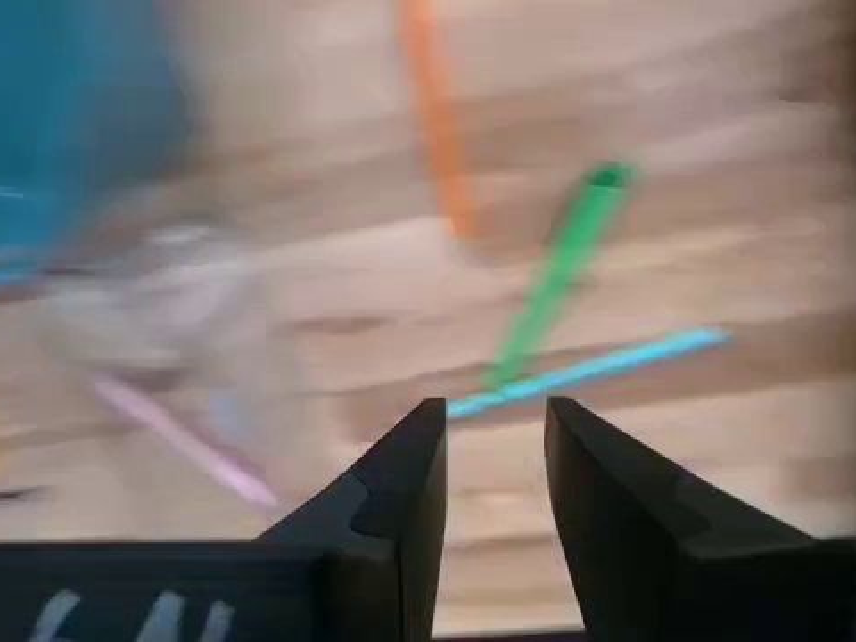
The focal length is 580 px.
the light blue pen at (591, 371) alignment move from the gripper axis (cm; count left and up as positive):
-7.0, -8.6
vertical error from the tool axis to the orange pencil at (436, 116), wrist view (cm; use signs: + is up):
+5.1
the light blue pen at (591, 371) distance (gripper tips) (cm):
23.3
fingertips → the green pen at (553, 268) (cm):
20.6
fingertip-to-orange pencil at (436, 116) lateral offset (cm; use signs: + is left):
+1.7
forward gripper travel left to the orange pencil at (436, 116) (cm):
19.8
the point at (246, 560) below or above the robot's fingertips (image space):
below
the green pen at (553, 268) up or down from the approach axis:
down
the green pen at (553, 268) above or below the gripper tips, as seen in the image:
above
